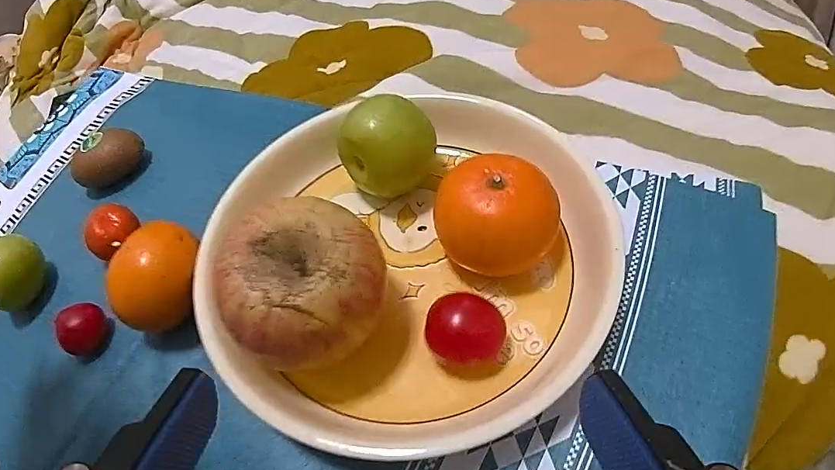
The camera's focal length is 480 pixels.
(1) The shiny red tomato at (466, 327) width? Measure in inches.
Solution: 1.3 inches
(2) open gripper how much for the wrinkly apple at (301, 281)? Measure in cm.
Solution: 6.7 centimetres
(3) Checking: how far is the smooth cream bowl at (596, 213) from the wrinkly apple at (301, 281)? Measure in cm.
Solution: 13.5 centimetres
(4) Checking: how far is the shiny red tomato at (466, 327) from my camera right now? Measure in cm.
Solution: 18.5 centimetres
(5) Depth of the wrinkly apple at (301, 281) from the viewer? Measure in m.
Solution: 0.167 metres
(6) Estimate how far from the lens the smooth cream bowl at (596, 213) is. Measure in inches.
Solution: 8.1 inches
